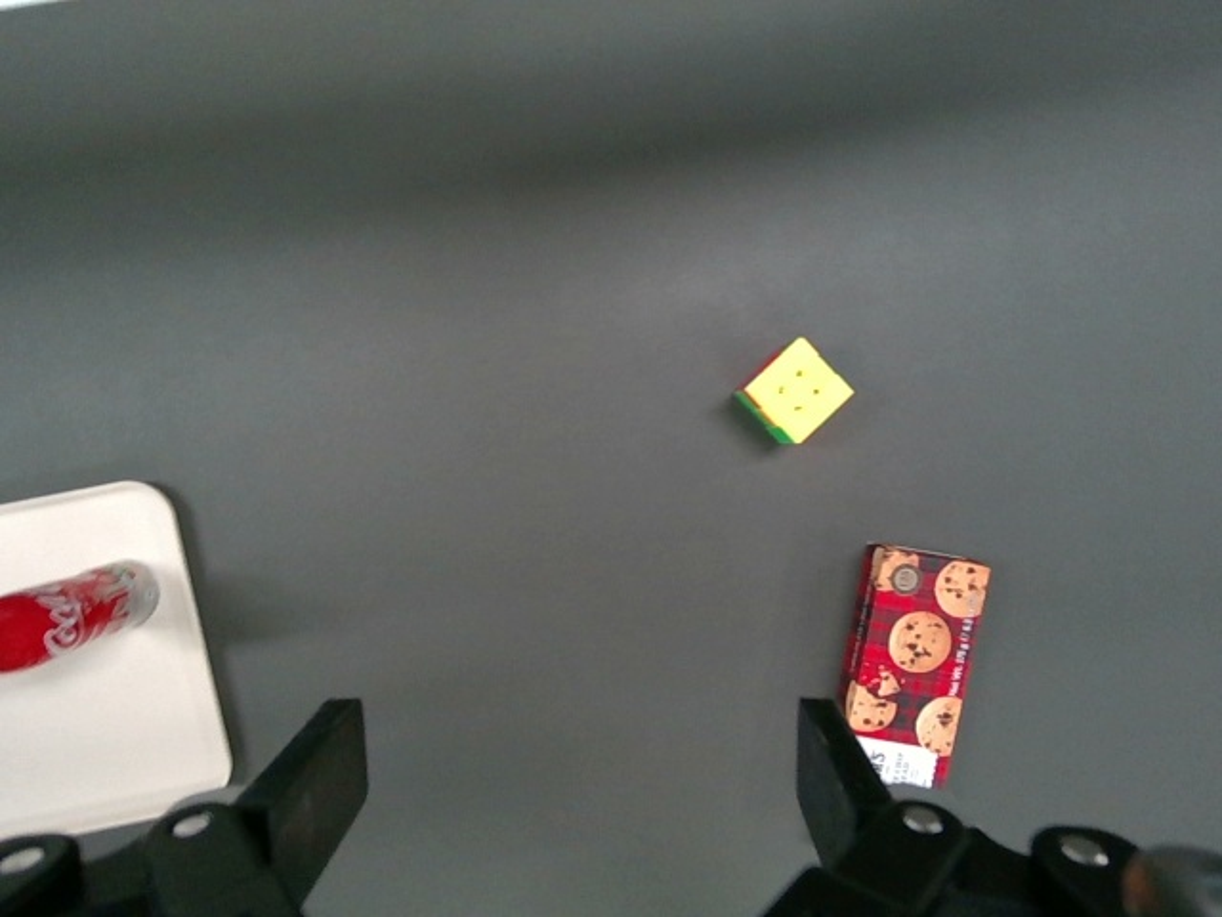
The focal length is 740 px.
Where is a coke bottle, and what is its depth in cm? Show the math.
Position in the image: (67, 616)
Edge pixels: (64, 579), (82, 644)
Apparent size = √((82 - 64)² + (644 - 579)²) = 67 px
True size ≈ 4.6 cm
Depth = focal length × true size / apparent size = 740 × 4.6 / 67 = 50.8 cm
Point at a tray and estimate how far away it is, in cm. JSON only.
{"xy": [115, 736], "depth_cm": 58.9}
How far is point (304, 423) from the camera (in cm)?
58.4
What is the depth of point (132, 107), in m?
0.569
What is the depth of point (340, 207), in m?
0.576
